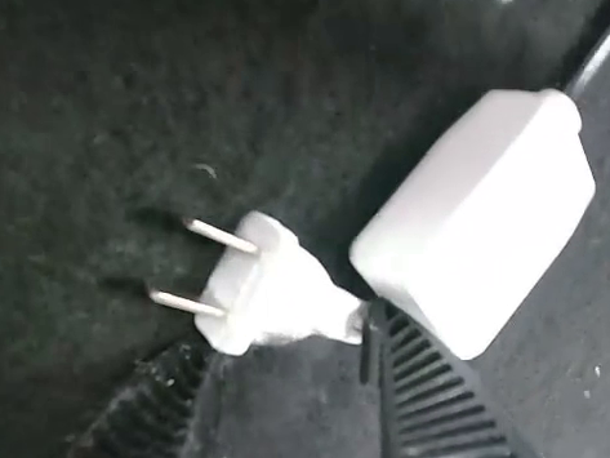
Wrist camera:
Depth of the white two-prong plug @ (258, 293) from the viewer, in centimeters? Number only. 10.3
How far is point (277, 382) from where the picture was taken, in centimeters? Number only. 12.8
checking depth order, point (194, 360) or point (12, 98) nearer the camera? point (12, 98)
Which of these is closer to the viewer: point (546, 223) or point (248, 35)? point (248, 35)
What's the depth to point (29, 167), in centimeters? Number only. 8.4
the depth at point (56, 413), in centimeters? Number only. 10.2
How much distance lies between point (277, 382) and the white two-prong plug @ (258, 293), point to point, in centimeters? Number only. 3.4
Point (29, 167) from point (546, 223), distance, in centimeters? Number only. 9.4
